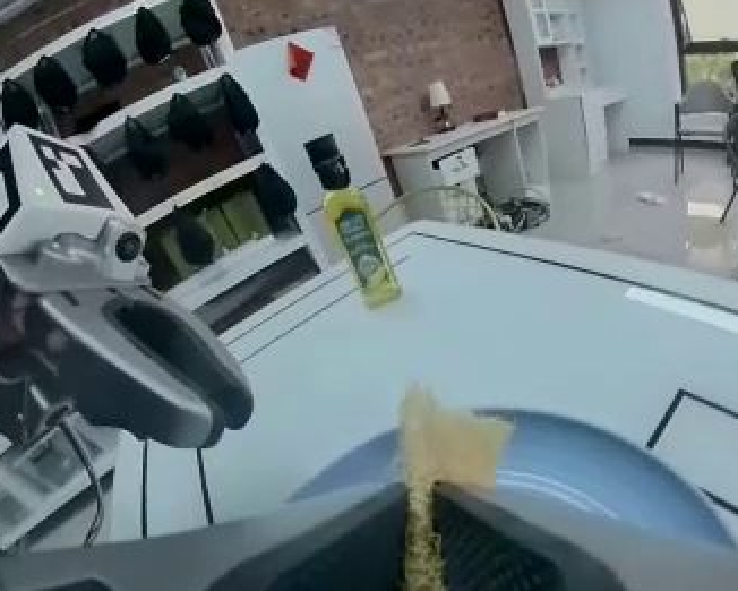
### Camera distance of the spot at pixel (601, 93)?
A: 2.47 m B: 3.60 m C: 1.16 m D: 1.69 m
A

### How much distance separates the camera from the spot at pixel (451, 136)?
A: 3.46 m B: 2.15 m C: 1.33 m
B

### Can you tell how far the spot at pixel (655, 257) is from the camera?
A: 1.42 m B: 2.46 m
A

### Estimate the distance between the camera and the spot at pixel (601, 191).
A: 1.29 m B: 4.16 m C: 0.72 m D: 2.32 m
D

### camera to the spot at pixel (433, 209) distance pls
A: 4.81 m B: 21.81 m C: 10.24 m D: 2.26 m
D

### What distance separates the spot at pixel (200, 408) from the camera?
A: 0.14 m B: 0.03 m C: 0.07 m D: 0.02 m
A

### Tell me how far into the scene the spot at pixel (639, 112) sits, measured from the camera.
A: 0.69 m B: 2.76 m C: 1.38 m D: 5.52 m
B

